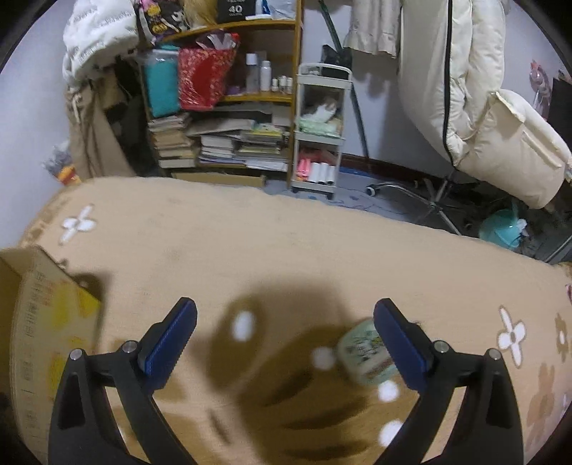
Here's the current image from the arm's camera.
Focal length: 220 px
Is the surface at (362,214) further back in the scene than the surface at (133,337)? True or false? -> true
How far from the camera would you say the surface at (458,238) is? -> 28.1 cm
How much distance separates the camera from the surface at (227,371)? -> 15.8 cm
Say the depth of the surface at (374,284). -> 22.1 cm
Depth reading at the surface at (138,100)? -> 77.0 cm
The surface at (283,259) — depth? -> 23.8 cm
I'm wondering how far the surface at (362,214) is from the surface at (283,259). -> 14.2 cm
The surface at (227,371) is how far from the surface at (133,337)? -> 10.2 cm
